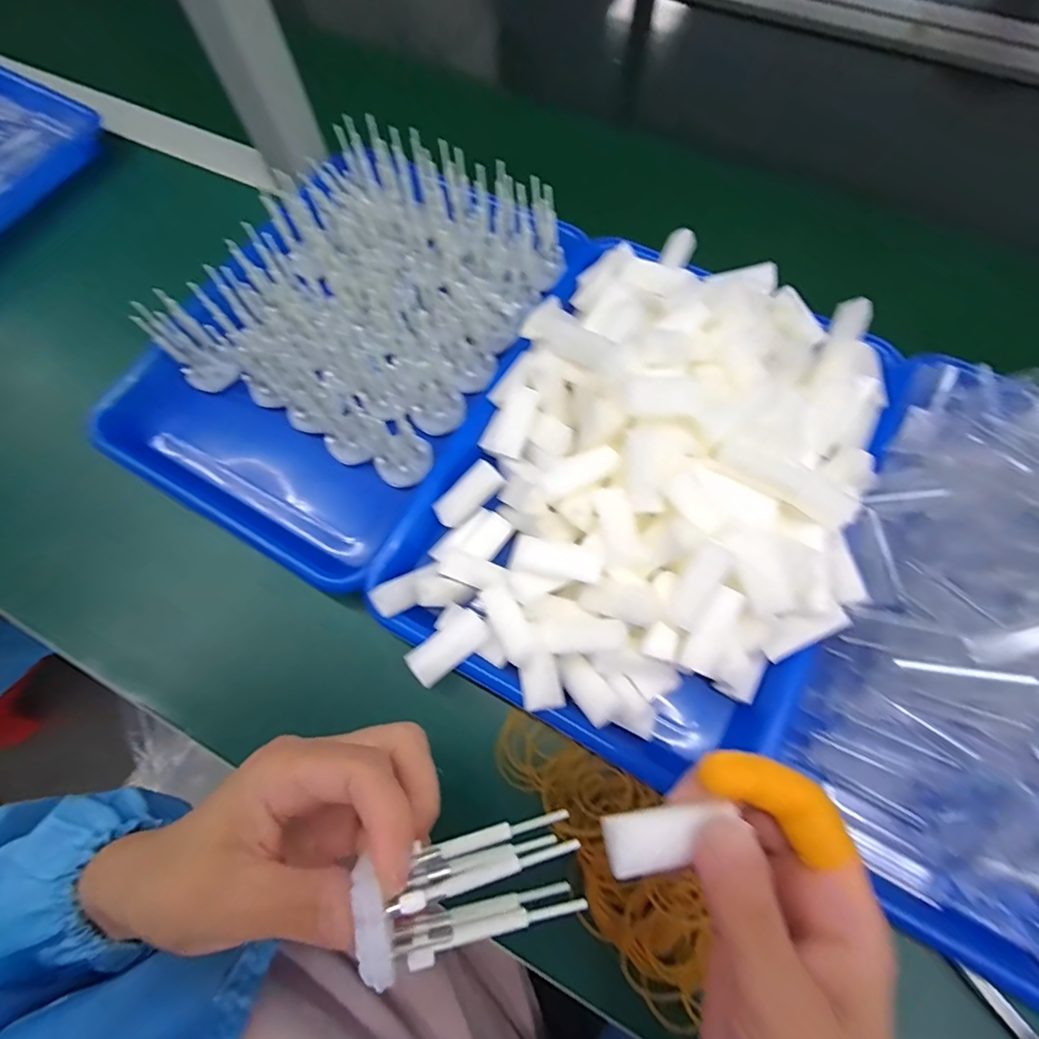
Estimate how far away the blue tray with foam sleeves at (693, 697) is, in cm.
30.6
